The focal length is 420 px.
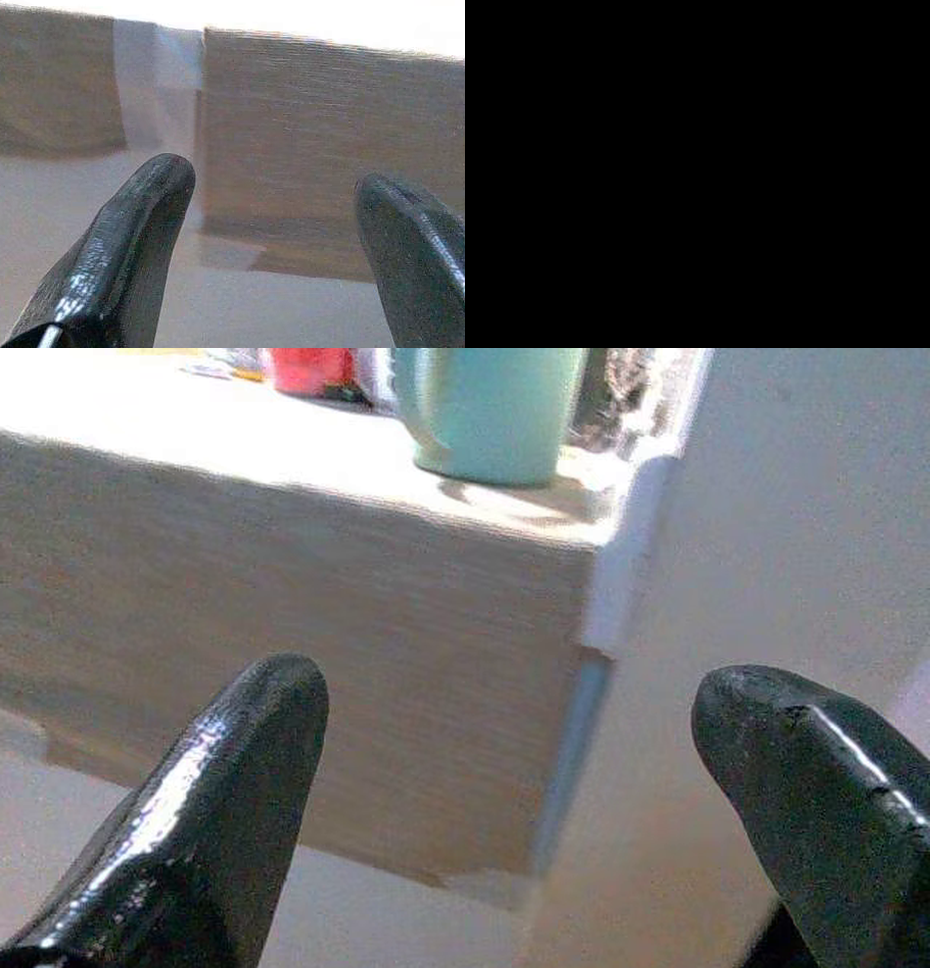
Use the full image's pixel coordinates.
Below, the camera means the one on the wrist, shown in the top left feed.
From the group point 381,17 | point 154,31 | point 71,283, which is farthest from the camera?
point 381,17

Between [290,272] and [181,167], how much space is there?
0.812 feet

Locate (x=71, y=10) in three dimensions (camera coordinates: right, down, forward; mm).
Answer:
(-82, -84, 209)

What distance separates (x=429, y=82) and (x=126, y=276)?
20.3 cm

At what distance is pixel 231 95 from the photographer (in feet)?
0.741

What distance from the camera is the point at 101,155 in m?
0.263

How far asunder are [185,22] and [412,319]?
0.179 meters

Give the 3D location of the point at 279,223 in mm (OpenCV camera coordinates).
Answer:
(32, 33, 288)

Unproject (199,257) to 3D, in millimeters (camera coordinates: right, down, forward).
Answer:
(-25, 63, 321)

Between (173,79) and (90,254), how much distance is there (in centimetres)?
17.1

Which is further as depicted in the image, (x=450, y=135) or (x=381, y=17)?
(x=381, y=17)

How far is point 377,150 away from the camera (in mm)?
242

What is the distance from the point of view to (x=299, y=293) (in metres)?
0.341

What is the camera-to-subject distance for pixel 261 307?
1.169ft

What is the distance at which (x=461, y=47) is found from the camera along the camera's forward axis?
22.5 cm

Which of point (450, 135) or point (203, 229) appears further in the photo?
point (203, 229)

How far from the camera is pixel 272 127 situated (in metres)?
0.236

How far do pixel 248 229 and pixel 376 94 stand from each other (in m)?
0.128

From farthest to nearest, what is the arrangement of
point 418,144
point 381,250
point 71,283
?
point 418,144
point 381,250
point 71,283

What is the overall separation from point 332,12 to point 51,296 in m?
0.255

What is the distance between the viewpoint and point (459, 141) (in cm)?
23.5

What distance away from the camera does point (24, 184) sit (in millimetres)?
290
